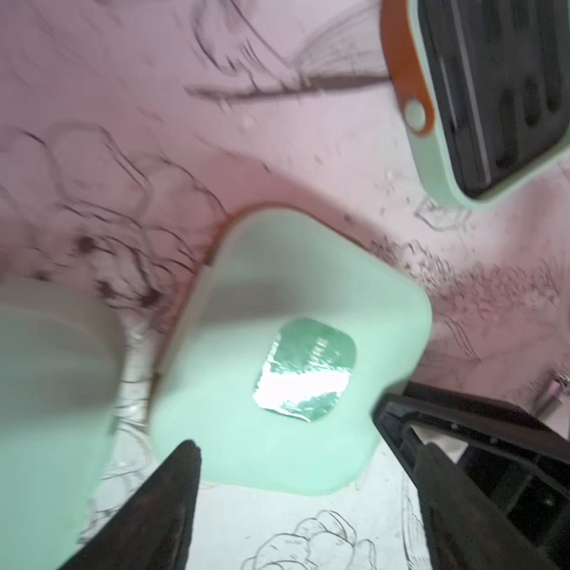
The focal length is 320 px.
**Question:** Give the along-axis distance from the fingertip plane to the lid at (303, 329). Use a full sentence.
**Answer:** Projected onto the approach axis, the distance from the fingertips to the lid at (303, 329) comes to 4.1 cm.

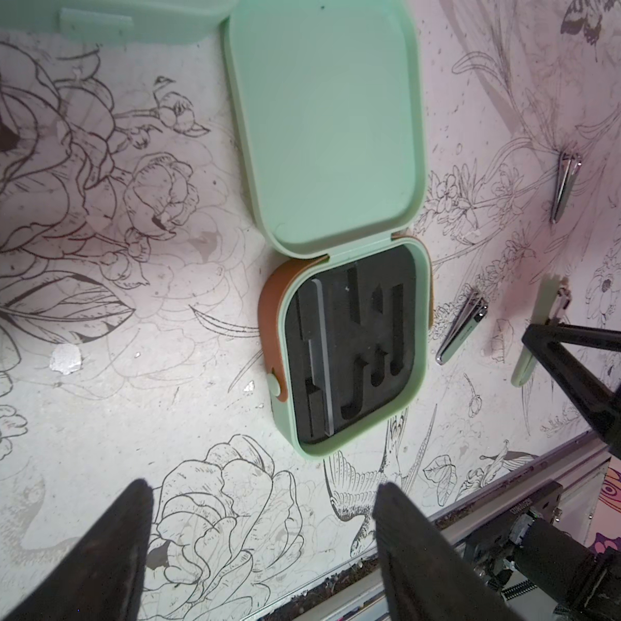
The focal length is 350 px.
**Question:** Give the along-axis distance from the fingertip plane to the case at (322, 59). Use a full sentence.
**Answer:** Projected onto the approach axis, the distance from the fingertips to the case at (322, 59) comes to 12.8 cm.

